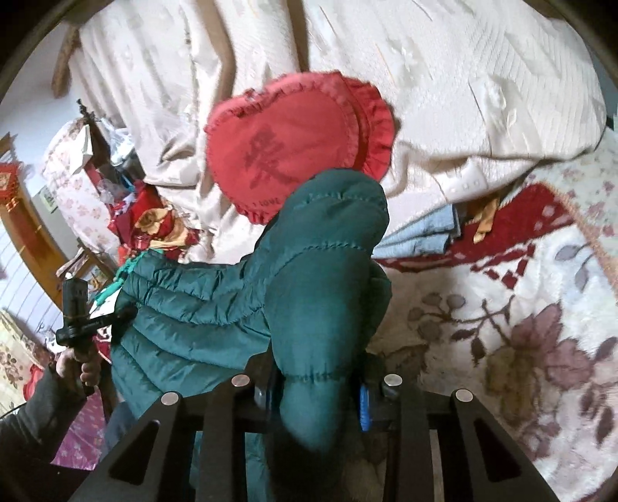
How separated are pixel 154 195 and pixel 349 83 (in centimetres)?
94.4

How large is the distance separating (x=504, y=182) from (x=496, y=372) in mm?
299

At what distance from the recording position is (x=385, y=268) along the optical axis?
356mm

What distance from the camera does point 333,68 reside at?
1.235ft

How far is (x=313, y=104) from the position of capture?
1.139ft

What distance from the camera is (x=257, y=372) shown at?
0.267 feet

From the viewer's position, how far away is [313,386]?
74 millimetres

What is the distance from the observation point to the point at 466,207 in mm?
334

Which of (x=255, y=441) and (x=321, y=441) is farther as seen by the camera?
(x=255, y=441)

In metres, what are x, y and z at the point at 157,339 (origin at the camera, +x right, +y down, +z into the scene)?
(-0.175, 0.076, 0.223)

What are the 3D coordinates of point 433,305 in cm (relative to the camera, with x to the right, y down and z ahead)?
(14.9, 4.0, 26.2)

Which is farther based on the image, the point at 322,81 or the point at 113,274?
the point at 113,274

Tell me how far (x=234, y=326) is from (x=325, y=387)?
0.468 feet

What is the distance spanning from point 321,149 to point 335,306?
1.305 feet

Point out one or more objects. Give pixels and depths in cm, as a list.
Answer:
- light blue cloth (421,236): 34.4 cm
- jacket (321,270): 8.8 cm

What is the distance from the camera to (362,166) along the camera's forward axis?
1.378 feet

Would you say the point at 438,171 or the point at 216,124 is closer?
the point at 438,171

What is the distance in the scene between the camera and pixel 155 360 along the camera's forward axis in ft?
0.66
